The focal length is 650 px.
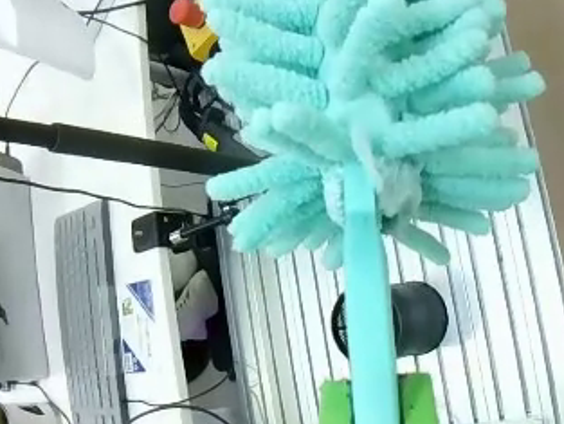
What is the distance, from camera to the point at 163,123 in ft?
2.98

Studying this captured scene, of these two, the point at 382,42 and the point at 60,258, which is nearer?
the point at 382,42

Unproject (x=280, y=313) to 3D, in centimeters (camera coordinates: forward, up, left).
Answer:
(81.1, -12.6, 0.3)

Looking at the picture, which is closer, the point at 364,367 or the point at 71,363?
the point at 364,367

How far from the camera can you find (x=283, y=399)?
796mm

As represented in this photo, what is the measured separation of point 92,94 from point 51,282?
11.64 inches

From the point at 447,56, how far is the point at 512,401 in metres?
0.56

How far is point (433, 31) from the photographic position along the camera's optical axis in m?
0.14

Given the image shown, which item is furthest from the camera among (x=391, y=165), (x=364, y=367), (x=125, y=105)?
(x=125, y=105)

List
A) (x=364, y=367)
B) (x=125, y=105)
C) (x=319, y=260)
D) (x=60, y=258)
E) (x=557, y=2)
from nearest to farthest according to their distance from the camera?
(x=364, y=367) → (x=557, y=2) → (x=319, y=260) → (x=125, y=105) → (x=60, y=258)

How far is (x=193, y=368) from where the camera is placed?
84.8 centimetres

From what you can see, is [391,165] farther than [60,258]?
No

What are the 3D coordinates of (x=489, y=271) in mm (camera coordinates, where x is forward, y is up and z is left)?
(640, -61, -211)

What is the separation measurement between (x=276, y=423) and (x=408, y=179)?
0.71 meters

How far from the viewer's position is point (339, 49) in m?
0.14

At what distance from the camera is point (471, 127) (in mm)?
140

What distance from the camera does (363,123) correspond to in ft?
0.47

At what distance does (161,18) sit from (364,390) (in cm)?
88.4

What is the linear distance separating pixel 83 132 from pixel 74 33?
1.134 ft

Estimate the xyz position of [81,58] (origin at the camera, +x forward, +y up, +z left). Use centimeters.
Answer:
(75.9, 18.6, 24.8)

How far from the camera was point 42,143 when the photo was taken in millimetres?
470

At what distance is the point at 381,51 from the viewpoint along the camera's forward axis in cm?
14.2

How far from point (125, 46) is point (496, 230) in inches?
22.51
